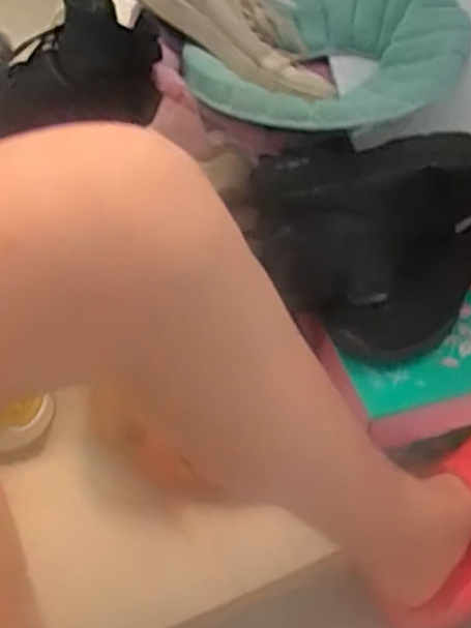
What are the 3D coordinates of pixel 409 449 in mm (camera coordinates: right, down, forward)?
(166, 129, 740)

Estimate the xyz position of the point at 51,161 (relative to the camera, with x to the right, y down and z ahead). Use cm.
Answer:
(-9.5, -7.9, 38.8)

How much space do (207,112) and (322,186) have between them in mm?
137

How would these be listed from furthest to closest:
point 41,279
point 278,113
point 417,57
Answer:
point 417,57 > point 278,113 > point 41,279

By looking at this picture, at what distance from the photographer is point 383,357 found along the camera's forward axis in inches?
28.33

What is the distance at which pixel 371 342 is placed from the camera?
28.37 inches

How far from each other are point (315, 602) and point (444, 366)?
242 mm

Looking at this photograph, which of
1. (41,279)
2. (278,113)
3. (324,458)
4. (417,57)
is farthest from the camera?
(417,57)

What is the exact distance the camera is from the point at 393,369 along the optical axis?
72.0cm

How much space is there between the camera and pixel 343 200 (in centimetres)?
70.7

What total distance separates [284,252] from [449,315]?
16.7 centimetres

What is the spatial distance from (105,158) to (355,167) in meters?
0.36

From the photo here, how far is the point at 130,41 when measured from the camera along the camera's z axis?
0.71 meters

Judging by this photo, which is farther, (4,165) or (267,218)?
(267,218)

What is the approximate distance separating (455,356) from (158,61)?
408 millimetres

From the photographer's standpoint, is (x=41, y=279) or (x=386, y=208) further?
(x=386, y=208)

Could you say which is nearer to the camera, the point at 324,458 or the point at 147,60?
the point at 324,458

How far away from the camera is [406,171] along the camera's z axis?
677 mm

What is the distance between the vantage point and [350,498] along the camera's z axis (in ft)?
1.97

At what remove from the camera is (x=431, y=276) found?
0.72m

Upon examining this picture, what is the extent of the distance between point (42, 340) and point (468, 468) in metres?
0.42

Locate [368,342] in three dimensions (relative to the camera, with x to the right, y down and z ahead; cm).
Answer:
(12.5, 2.7, 72.1)

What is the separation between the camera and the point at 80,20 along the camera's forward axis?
28.63 inches
